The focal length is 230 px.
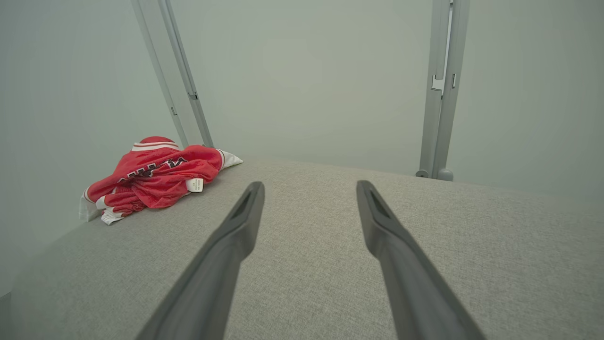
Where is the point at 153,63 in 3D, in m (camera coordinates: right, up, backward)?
(-0.589, 0.424, -0.908)

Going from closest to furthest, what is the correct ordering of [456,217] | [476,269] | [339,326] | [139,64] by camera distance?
1. [339,326]
2. [476,269]
3. [456,217]
4. [139,64]

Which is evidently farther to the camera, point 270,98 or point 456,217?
point 270,98

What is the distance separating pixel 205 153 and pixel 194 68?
2.378 ft

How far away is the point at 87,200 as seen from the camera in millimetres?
437

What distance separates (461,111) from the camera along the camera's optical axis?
58.7cm

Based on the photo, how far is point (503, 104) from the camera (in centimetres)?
53.3

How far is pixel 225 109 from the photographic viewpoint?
1.03 m

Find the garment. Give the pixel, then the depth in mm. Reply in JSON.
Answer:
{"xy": [155, 176], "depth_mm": 430}

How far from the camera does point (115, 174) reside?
0.41 meters

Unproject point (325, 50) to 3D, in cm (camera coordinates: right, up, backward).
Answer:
(7.2, 35.4, -69.0)

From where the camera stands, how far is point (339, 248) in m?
0.28

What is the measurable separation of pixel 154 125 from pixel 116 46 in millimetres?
298

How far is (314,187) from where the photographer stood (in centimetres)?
41.7

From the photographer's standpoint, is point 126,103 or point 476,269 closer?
point 476,269

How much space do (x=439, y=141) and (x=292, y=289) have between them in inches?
23.47

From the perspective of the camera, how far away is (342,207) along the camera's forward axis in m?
0.35

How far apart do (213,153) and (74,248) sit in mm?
285
